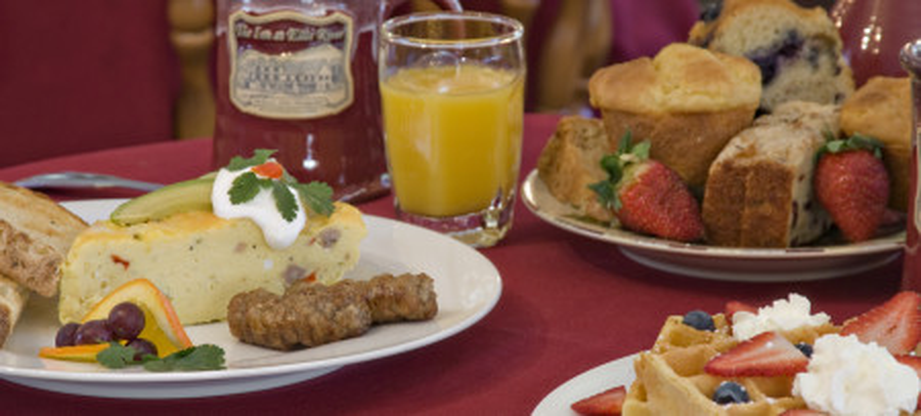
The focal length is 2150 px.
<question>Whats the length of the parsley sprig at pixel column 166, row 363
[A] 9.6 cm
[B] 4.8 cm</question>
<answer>[B] 4.8 cm</answer>
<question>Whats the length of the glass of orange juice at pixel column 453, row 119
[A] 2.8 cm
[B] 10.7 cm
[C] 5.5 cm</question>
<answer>[B] 10.7 cm</answer>
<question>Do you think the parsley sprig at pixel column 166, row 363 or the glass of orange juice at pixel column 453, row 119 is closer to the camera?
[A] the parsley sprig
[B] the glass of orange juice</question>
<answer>[A] the parsley sprig</answer>
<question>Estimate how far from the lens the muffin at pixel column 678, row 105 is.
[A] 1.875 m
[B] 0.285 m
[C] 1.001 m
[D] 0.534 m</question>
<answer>[C] 1.001 m</answer>
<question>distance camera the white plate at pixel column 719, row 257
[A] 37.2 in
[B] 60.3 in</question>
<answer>[A] 37.2 in</answer>
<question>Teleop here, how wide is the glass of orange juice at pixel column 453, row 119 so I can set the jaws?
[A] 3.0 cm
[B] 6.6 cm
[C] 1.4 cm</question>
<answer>[B] 6.6 cm</answer>
